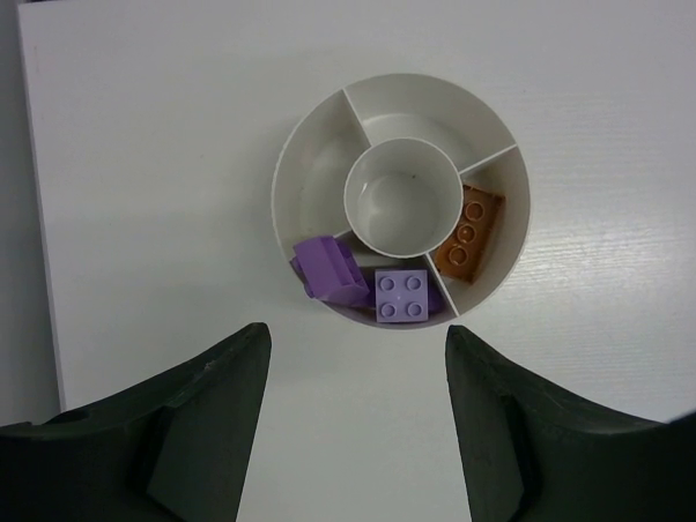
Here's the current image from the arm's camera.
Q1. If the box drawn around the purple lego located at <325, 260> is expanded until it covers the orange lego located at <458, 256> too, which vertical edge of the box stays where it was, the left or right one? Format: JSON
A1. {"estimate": "left"}

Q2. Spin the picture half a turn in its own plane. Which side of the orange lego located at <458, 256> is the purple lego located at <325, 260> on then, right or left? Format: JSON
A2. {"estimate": "right"}

